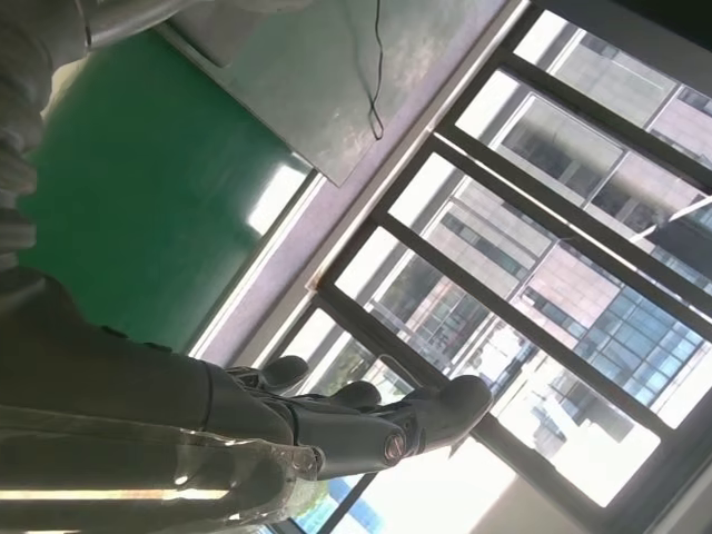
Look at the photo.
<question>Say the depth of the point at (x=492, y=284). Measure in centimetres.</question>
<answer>around 282.7 cm</answer>
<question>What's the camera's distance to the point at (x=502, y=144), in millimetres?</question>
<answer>around 2953 mm</answer>
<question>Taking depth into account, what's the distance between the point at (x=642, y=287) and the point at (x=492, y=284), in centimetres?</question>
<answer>around 80.7 cm</answer>
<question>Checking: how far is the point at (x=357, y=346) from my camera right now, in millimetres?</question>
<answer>around 2970 mm</answer>
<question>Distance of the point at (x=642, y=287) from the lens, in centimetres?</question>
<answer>around 260.1 cm</answer>
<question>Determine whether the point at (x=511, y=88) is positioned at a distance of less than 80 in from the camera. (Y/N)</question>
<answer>N</answer>
